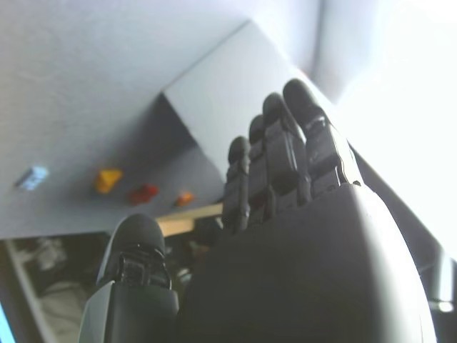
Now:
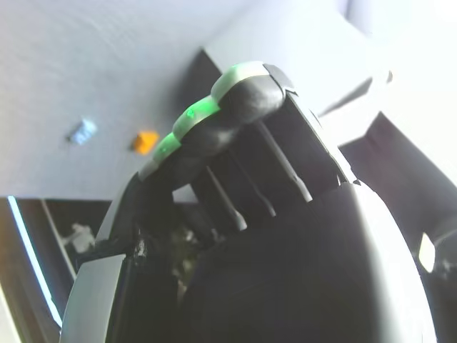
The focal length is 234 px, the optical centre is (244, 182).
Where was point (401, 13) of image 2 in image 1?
[367, 58]
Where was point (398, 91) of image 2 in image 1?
[367, 127]
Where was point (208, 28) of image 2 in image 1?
[169, 75]
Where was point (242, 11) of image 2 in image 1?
[204, 58]
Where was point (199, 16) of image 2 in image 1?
[157, 64]
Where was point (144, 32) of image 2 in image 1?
[95, 83]
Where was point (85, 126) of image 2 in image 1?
[35, 173]
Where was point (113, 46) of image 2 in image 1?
[60, 98]
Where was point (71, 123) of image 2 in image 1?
[20, 171]
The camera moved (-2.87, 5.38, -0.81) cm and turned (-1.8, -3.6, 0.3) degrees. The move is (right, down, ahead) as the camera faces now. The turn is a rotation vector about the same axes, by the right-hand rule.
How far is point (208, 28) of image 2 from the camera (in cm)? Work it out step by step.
In image 1: (169, 75)
Lens distortion: small
Corrected for the turn = (169, 75) rotated by (1.8, 3.6, -0.3) degrees = (183, 68)
Shift in y = 68 − 28 = 40 px
Pixels from centre = 68 − 182 = -114 px
Depth = (focal length × move down − pixels from centre × move ahead) / shift = (234 × 5.38 − (-114) × (-0.81)) / 40 = (1258.92 − 92.34) / 40 = 1166.58 / 40 = 29.2 cm
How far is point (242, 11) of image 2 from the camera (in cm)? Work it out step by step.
In image 1: (204, 58)
Lens distortion: small
Corrected for the turn = (204, 58) rotated by (1.8, 3.6, -0.3) degrees = (218, 50)
Shift in y = 50 − 11 = 39 px
Pixels from centre = 50 − 182 = -132 px
Depth = (focal length × move down − pixels from centre × move ahead) / shift = (234 × 5.38 − (-132) × (-0.81)) / 39 = (1258.92 − 106.92) / 39 = 1152 / 39 = 29.5 cm
